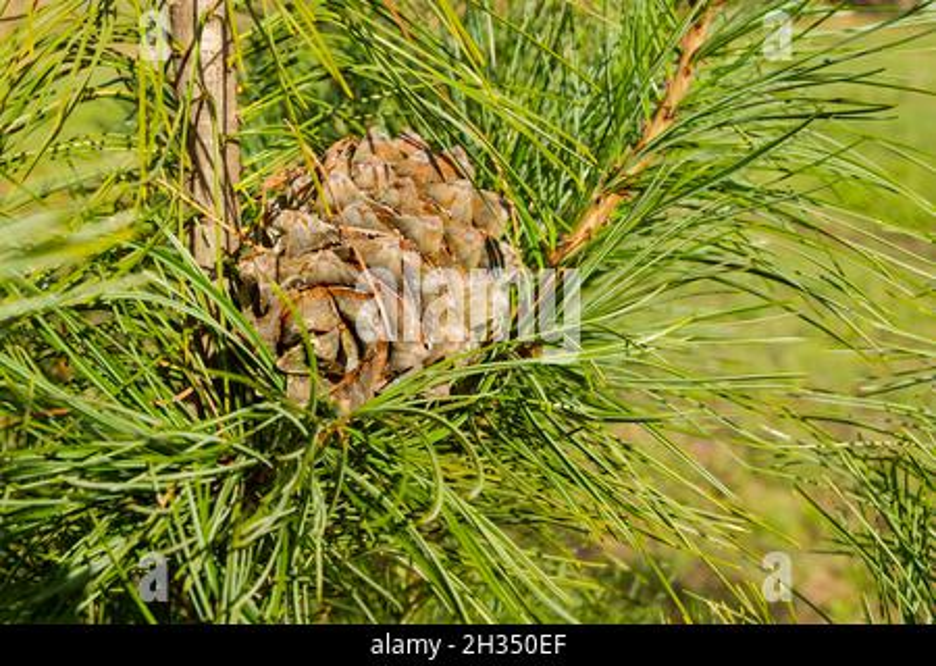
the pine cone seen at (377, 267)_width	68 mm
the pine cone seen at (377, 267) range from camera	421 mm
